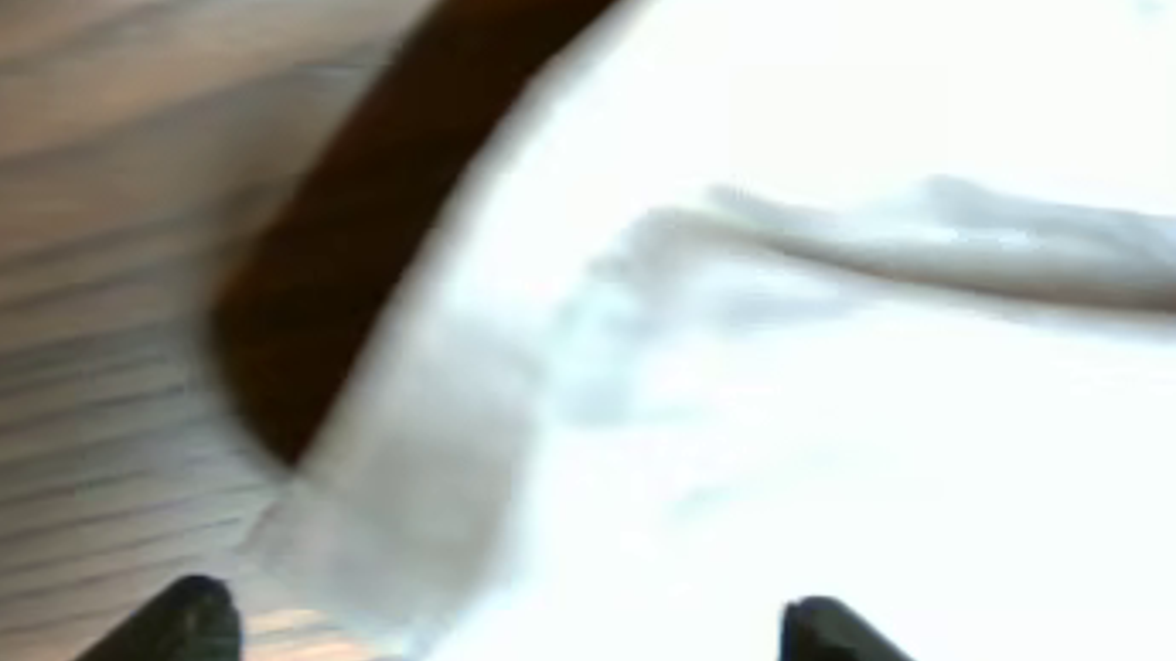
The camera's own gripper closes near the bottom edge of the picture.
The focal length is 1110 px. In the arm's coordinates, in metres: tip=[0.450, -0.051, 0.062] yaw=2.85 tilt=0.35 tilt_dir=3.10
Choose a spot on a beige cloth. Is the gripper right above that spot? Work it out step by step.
Beige cloth: at (1000, 294)
Spot straight below the gripper: (345, 308)
Gap right in the picture ≈ 0.122 m
Gap up in the picture ≈ -0.016 m
Picture right, in the arm's axes = (cos(yaw), sin(yaw)) = (cos(2.85), sin(2.85)) = (-0.958, 0.287)
Picture up, in the arm's axes = (-sin(yaw), cos(yaw)) = (-0.287, -0.958)
Move = gap right * picture right + gap up * picture up = 0.122 * (-0.958, 0.287) + (-0.016) * (-0.287, -0.958) = (-0.112, 0.050) m
Target = tip + move = (0.450, -0.051) + (-0.112, 0.050) = (0.338, -0.001) m
Distance to move = sqrt((-0.112)^2 + 0.050^2) = 0.123 m
Lined up (within 0.02 m)? 0.123 >= 0.02, so no
